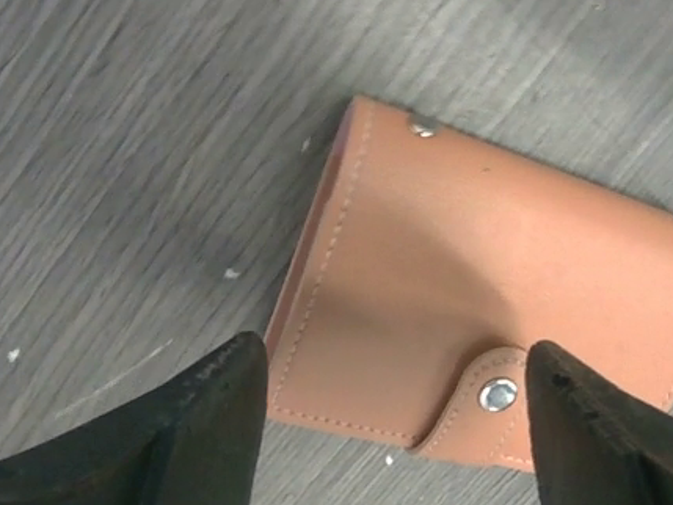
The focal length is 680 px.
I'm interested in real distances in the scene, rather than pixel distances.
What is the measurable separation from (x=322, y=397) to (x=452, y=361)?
3.2cm

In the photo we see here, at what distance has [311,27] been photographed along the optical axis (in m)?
0.147

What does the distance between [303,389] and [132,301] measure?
0.151 ft

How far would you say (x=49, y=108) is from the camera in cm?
14.9

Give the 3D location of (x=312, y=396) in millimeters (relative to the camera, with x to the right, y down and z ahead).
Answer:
(-5, 34, 160)

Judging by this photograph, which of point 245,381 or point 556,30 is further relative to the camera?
point 556,30

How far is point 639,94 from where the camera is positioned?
0.158 meters

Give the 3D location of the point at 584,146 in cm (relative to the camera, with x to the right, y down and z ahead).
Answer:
(6.1, -2.6, 16.2)

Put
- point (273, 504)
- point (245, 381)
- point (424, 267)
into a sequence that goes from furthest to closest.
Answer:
point (273, 504) > point (424, 267) > point (245, 381)

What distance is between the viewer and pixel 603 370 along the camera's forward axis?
0.535 ft

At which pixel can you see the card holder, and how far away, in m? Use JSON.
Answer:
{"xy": [493, 278], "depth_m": 0.151}

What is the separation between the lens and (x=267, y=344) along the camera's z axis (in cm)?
15.9

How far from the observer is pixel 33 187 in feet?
0.507

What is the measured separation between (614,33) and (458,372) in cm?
8.7

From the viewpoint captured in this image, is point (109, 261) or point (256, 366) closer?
point (256, 366)

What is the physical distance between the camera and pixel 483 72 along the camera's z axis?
0.504ft

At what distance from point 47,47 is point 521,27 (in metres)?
0.101

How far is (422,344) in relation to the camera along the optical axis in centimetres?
15.6
